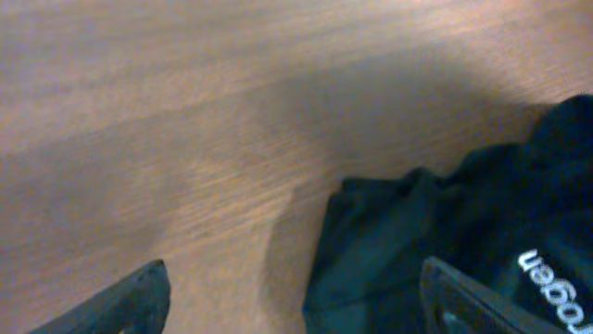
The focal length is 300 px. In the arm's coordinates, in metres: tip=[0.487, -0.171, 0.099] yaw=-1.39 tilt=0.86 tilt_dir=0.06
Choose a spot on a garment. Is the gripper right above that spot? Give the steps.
Garment: at (507, 209)
Going straight down, the gripper lands at: (271, 283)
Offset right in the image ≈ 0.148 m
Offset up in the image ≈ 0.045 m
Image right, in the arm's axes = (cos(yaw), sin(yaw)) = (cos(-1.39), sin(-1.39)) = (0.180, -0.984)
Image up, in the arm's axes = (-sin(yaw), cos(yaw)) = (0.984, 0.180)
Move = offset right × image right + offset up × image up = 0.148 × (0.180, -0.984) + 0.045 × (0.984, 0.180) = (0.071, -0.138) m
Goal = tip + move = (0.487, -0.171) + (0.071, -0.138) = (0.558, -0.309) m
Length of the move = √(0.071² + (-0.138)²) = 0.155 m
Lined up (within 0.02 m)? 0.155 ≥ 0.02, so no
